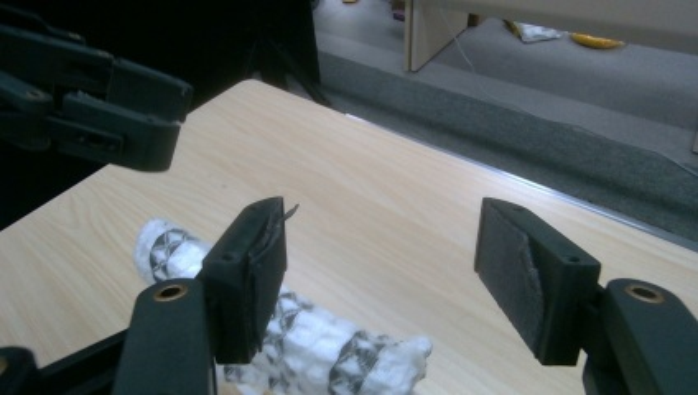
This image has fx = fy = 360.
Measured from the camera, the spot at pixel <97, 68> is 18 centimeters away.
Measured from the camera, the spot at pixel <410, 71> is 177 centimeters away.
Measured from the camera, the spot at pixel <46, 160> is 118 centimeters away.
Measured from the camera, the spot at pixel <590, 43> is 177 centimeters away.
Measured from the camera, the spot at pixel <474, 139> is 142 centimeters away.
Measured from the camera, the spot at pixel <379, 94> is 168 centimeters away.
